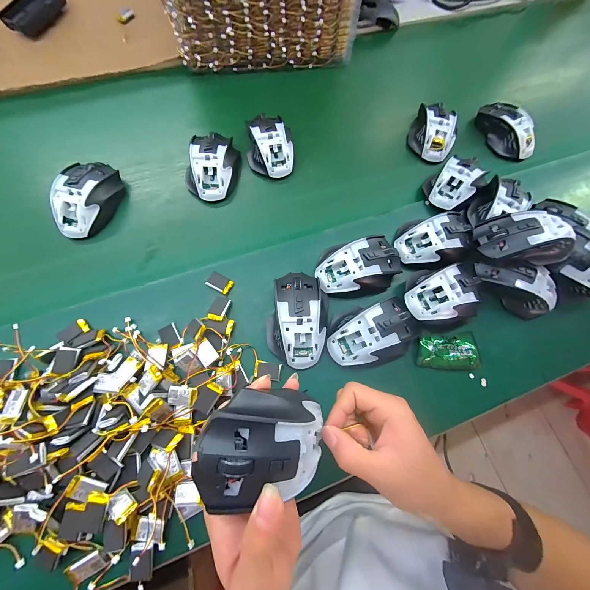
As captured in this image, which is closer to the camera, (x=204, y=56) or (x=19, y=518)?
(x=19, y=518)

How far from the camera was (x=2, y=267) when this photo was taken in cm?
39.0

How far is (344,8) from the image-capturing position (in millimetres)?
439

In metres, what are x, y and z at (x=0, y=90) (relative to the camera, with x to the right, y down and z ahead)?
(-0.473, -0.330, 0.426)

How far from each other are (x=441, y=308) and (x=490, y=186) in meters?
0.235

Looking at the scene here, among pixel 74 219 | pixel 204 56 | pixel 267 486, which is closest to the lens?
pixel 267 486

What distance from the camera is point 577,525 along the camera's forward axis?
100.9 centimetres

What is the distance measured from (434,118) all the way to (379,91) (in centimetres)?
69.8

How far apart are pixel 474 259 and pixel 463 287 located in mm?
81

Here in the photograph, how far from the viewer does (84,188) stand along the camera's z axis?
354 mm

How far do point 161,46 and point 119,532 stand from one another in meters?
0.724

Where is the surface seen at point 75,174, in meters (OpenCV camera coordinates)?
(-0.299, -0.165, 0.360)

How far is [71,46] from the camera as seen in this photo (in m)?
0.462

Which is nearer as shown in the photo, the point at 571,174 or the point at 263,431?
the point at 263,431

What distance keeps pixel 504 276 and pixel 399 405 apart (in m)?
0.256

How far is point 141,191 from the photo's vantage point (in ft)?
1.306

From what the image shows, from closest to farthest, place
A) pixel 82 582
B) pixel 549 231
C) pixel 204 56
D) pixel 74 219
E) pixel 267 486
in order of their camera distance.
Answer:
pixel 267 486 → pixel 82 582 → pixel 549 231 → pixel 74 219 → pixel 204 56

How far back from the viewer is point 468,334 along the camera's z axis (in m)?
0.348

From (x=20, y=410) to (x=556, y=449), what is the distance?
1619 millimetres

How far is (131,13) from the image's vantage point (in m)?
0.486

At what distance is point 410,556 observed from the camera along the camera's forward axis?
28.2 centimetres

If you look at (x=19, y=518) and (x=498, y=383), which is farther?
(x=498, y=383)

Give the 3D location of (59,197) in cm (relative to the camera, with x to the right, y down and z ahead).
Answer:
(-31.0, -12.8, 34.8)
